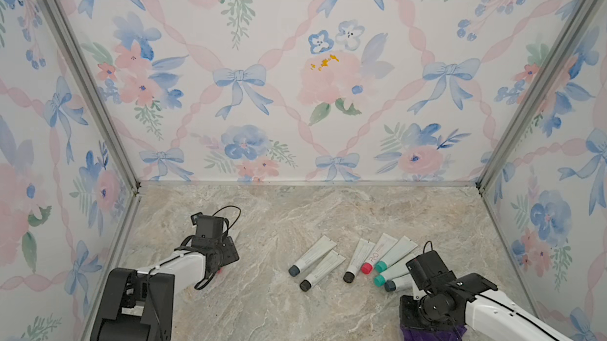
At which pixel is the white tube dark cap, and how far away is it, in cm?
(334, 259), 103.5 cm
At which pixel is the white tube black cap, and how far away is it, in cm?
(349, 275), 98.7 cm
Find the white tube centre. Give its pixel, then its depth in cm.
(325, 245), 107.5 cm
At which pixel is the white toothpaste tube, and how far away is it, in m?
(404, 244), 1.071 m
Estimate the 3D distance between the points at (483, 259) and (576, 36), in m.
0.586
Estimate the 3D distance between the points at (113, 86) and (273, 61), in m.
0.439
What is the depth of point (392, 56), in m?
0.939
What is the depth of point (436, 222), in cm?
113.3
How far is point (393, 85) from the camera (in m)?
1.000
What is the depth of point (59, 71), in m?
0.884
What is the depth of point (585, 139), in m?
0.849
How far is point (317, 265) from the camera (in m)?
1.014
